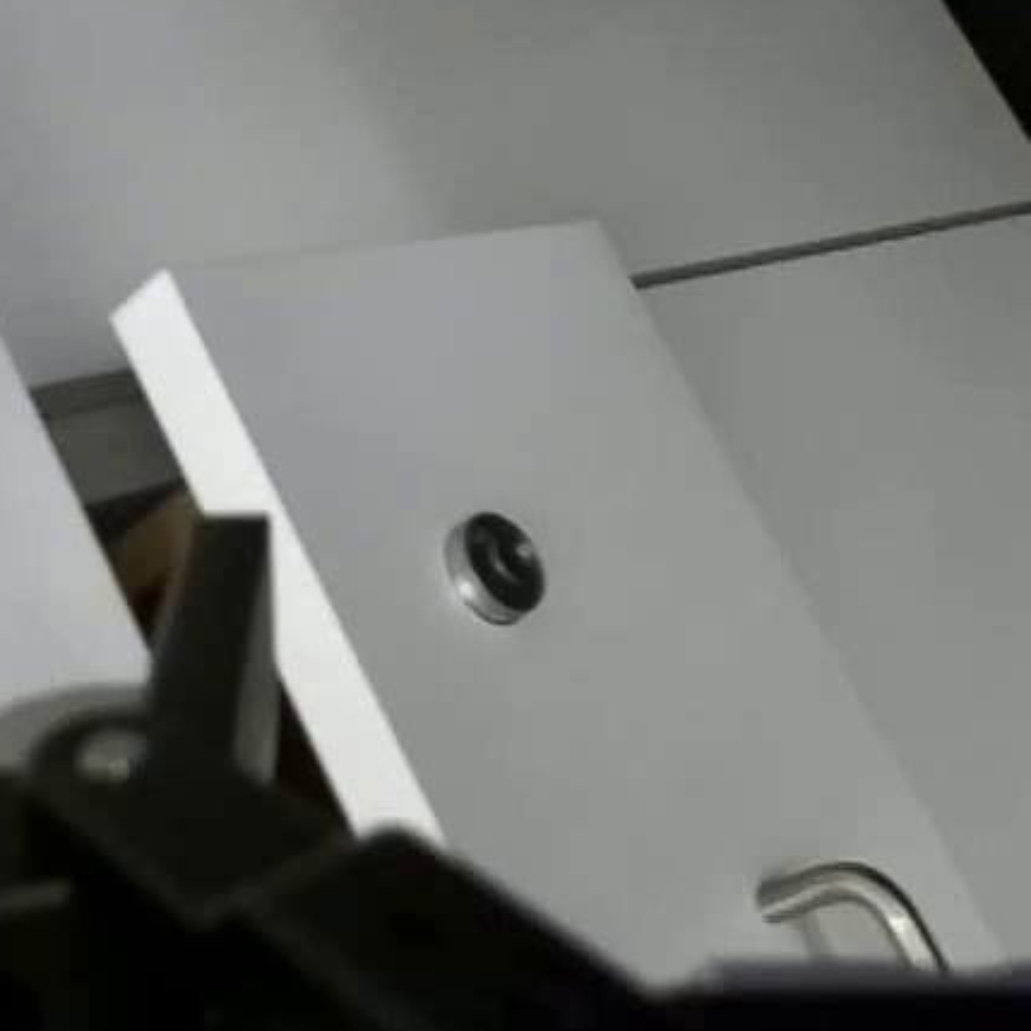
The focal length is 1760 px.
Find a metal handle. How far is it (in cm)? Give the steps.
Position in the image: (839, 883)
Edges: (772, 878), (925, 927)
Size in the image = sqrt((925 - 772)**2 + (927 - 878)**2) = 161 px
Real size ~ 3.1 cm
Depth = focal length * real size / size in the image = 1760 * 3.1 / 161 = 33.9 cm
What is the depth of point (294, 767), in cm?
33.3
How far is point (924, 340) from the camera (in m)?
0.693
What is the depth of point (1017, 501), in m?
0.679
